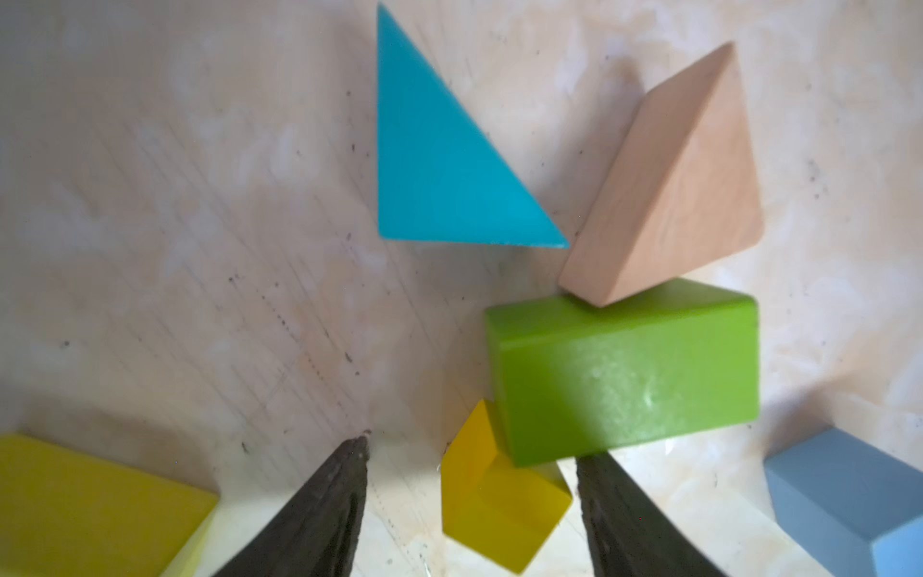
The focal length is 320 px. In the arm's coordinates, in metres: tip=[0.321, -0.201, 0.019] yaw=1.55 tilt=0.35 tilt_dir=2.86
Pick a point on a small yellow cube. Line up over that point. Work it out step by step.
Small yellow cube: at (499, 499)
Going straight down, the gripper lands at: (465, 458)
Error right in the image ≈ 0.007 m
Error up in the image ≈ 0.002 m
Image right, in the arm's axes = (cos(yaw), sin(yaw)) = (cos(1.55), sin(1.55)) = (0.021, 1.000)
Image up, in the arm's axes = (-sin(yaw), cos(yaw)) = (-1.000, 0.021)
Move = error right · image right + error up · image up = 0.007 · (0.021, 1.000) + 0.002 · (-1.000, 0.021) = (-0.002, 0.007) m
New position = tip + move = (0.321, -0.201) + (-0.002, 0.007) = (0.319, -0.194) m
Length of the move = √((-0.002)² + 0.007²) = 0.007 m
Already lined up (within 0.02 m)? 0.007 < 0.02, so yes
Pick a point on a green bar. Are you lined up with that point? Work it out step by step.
Green bar: at (625, 369)
Going straight down, the gripper lands at: (465, 458)
Error right in the image ≈ 0.033 m
Error up in the image ≈ 0.034 m
Image right, in the arm's axes = (cos(yaw), sin(yaw)) = (cos(1.55), sin(1.55)) = (0.021, 1.000)
Image up, in the arm's axes = (-sin(yaw), cos(yaw)) = (-1.000, 0.021)
Move = error right · image right + error up · image up = 0.033 · (0.021, 1.000) + 0.034 · (-1.000, 0.021) = (-0.033, 0.034) m
New position = tip + move = (0.321, -0.201) + (-0.033, 0.034) = (0.288, -0.167) m
Length of the move = √((-0.033)² + 0.034²) = 0.047 m
Lined up (within 0.02 m)? 0.047 ≥ 0.02, so no
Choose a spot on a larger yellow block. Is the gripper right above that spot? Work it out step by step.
Larger yellow block: at (85, 499)
Going straight down, the gripper lands at: (465, 458)
Error right in the image ≈ -0.099 m
Error up in the image ≈ -0.002 m
Image right, in the arm's axes = (cos(yaw), sin(yaw)) = (cos(1.55), sin(1.55)) = (0.021, 1.000)
Image up, in the arm's axes = (-sin(yaw), cos(yaw)) = (-1.000, 0.021)
Move = error right · image right + error up · image up = -0.099 · (0.021, 1.000) + (-0.002) · (-1.000, 0.021) = (0.000, -0.099) m
New position = tip + move = (0.321, -0.201) + (0.000, -0.099) = (0.321, -0.300) m
Length of the move = √(0.000² + (-0.099)²) = 0.099 m
Lined up (within 0.02 m)? 0.099 ≥ 0.02, so no
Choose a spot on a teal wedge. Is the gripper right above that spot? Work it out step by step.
Teal wedge: at (440, 165)
Going straight down, the gripper lands at: (465, 458)
Error right in the image ≈ -0.007 m
Error up in the image ≈ 0.074 m
Image right, in the arm's axes = (cos(yaw), sin(yaw)) = (cos(1.55), sin(1.55)) = (0.021, 1.000)
Image up, in the arm's axes = (-sin(yaw), cos(yaw)) = (-1.000, 0.021)
Move = error right · image right + error up · image up = -0.007 · (0.021, 1.000) + 0.074 · (-1.000, 0.021) = (-0.074, -0.005) m
New position = tip + move = (0.321, -0.201) + (-0.074, -0.005) = (0.247, -0.206) m
Length of the move = √((-0.074)² + (-0.005)²) = 0.074 m
Lined up (within 0.02 m)? 0.074 ≥ 0.02, so no
